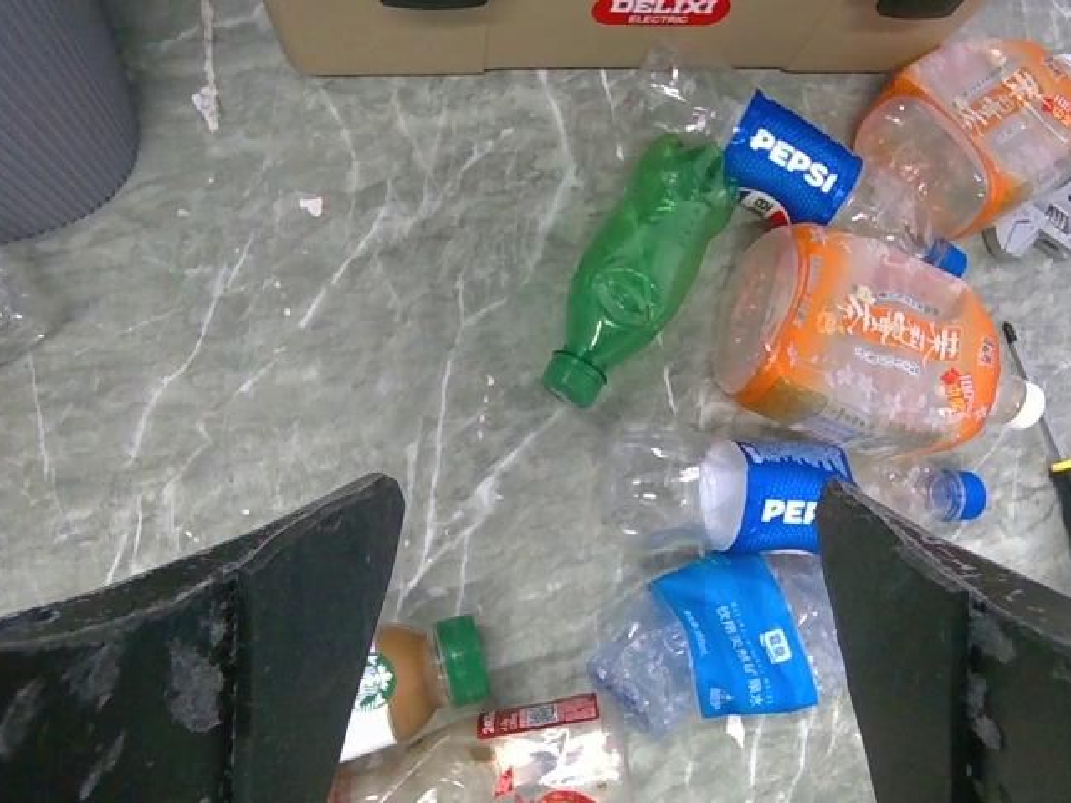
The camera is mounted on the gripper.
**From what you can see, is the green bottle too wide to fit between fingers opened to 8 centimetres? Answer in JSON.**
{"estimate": false}

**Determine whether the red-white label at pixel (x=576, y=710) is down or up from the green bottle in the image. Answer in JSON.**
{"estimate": "down"}

